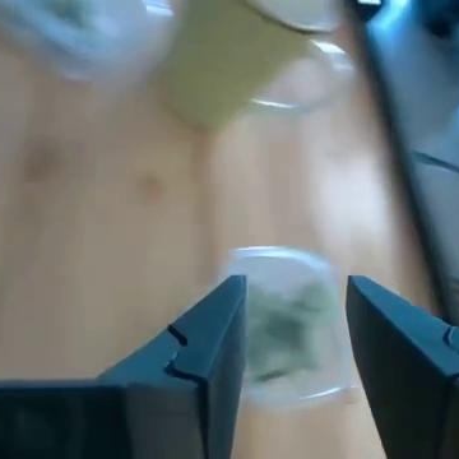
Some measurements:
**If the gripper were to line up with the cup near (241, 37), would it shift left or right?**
left

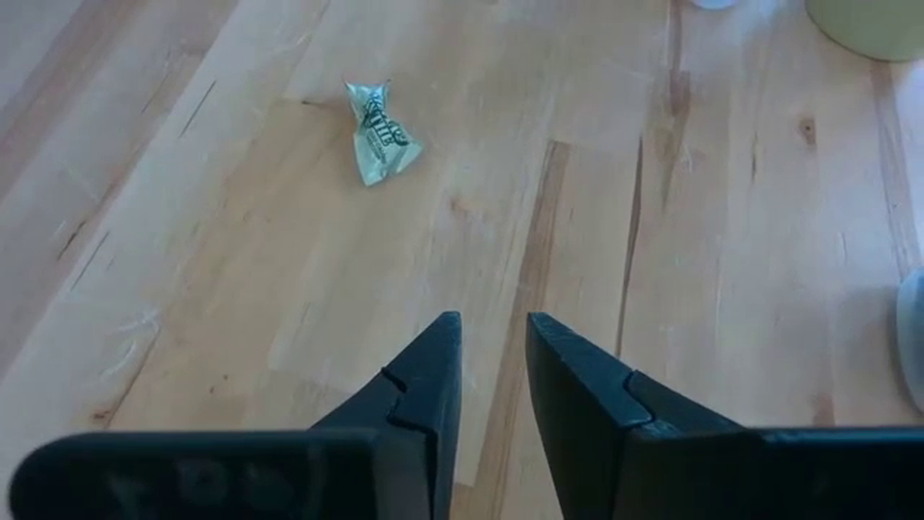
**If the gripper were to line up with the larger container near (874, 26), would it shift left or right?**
right

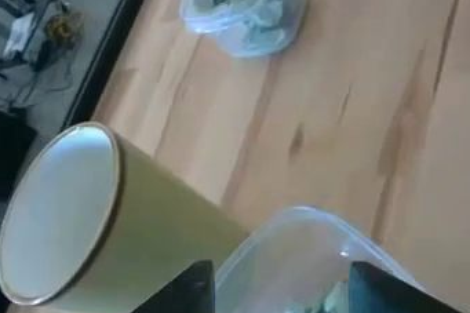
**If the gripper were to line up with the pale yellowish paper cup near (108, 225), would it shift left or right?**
left

